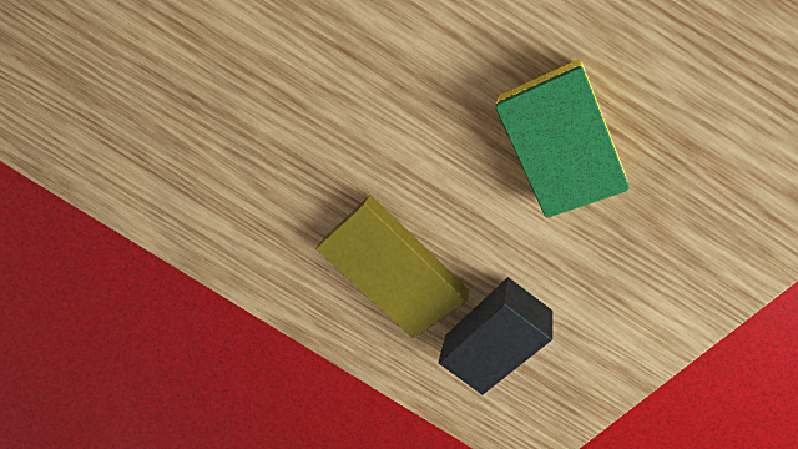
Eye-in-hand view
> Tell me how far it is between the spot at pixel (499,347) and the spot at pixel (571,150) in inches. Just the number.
7.1
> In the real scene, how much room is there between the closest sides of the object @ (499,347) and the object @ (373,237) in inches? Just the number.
0.6
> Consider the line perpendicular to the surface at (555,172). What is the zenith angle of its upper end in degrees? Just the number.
0
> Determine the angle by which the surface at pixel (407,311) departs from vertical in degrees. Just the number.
90
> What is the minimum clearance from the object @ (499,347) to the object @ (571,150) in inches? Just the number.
3.1
